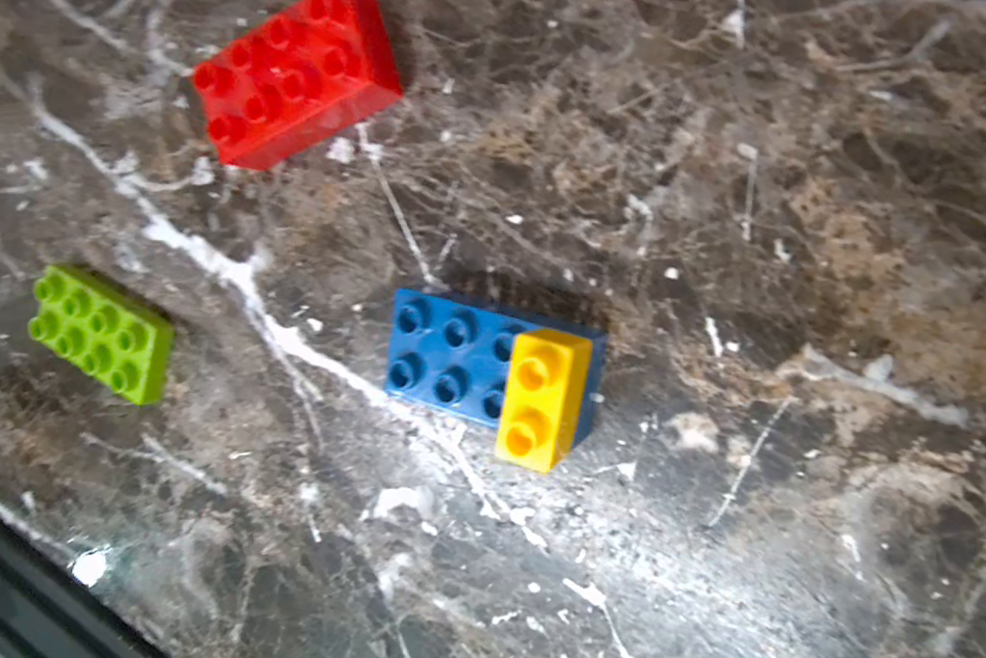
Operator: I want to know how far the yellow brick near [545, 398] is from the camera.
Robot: roughly 16.6 cm
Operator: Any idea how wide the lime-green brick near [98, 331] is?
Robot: roughly 3.5 cm
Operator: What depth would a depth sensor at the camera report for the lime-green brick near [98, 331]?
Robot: roughly 26.0 cm
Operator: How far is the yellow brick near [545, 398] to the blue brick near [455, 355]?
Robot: roughly 4.0 cm
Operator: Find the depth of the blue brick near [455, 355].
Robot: roughly 19.5 cm
